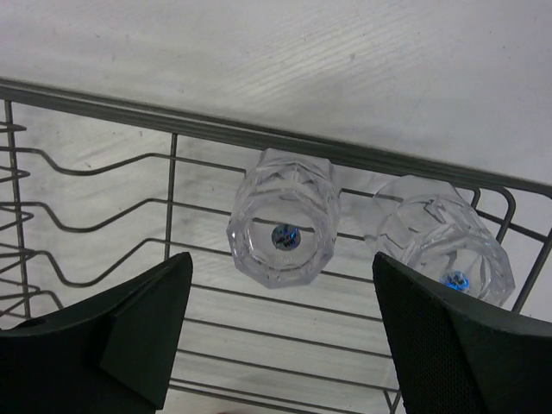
Compute the depth of the spot at x=459, y=363 in camera coordinates. In inches, please. Reply in plain English.
=> The depth at the spot at x=459, y=363 is 3.1 inches.
Estimate depth: the spot at x=468, y=347. In inches, please. Reply in plain English.
=> The spot at x=468, y=347 lies at roughly 2.9 inches from the camera.
Quick check: how far is the spot at x=97, y=228 from the spot at x=291, y=274, in inches? Reply in plain English.
=> The spot at x=97, y=228 and the spot at x=291, y=274 are 6.9 inches apart.
Give the depth of the spot at x=378, y=192 relative to the camera. In inches, please. Reply in plain English.
=> The camera sees the spot at x=378, y=192 at a depth of 8.9 inches.
How far apart are the spot at x=52, y=375 and the spot at x=378, y=192 in real space, point to point, in inches? Reply in plain English.
=> distance from the spot at x=52, y=375 to the spot at x=378, y=192 is roughly 7.9 inches
